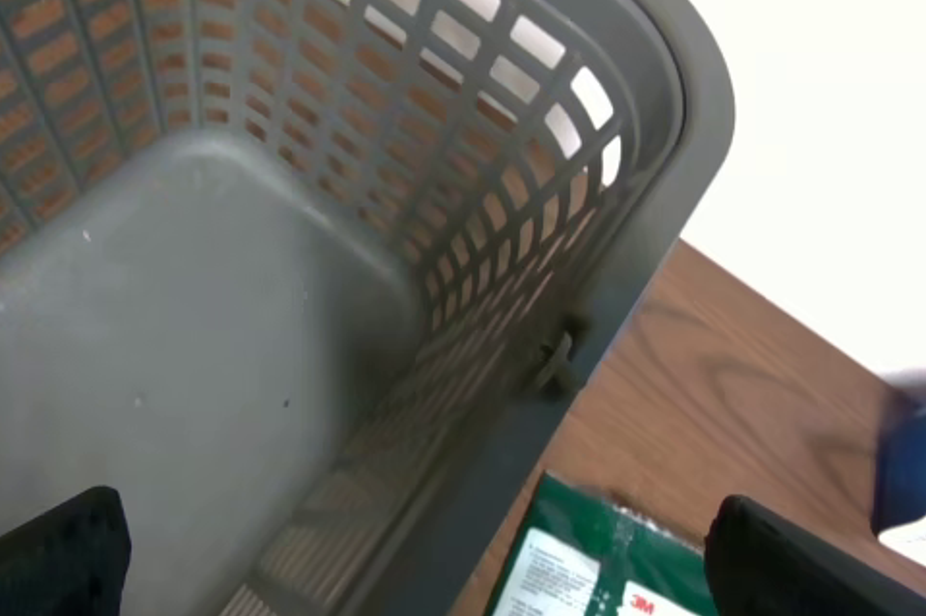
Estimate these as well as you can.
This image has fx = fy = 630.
[request] The green packet sideways from the fingers: how far, in centimeters? Number only. Use signs: + is left.
[reply] -11.7
[request] If you want to line up with the grey plastic basket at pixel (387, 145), is it a left or a right move?
[reply] left
[request] need the TCP aimed at the green packet, camera frame up or down?
[reply] down
[request] How far must the jaws travel forward to reach the level of the grey plastic basket, in centimeters? Number only.
[reply] 31.0
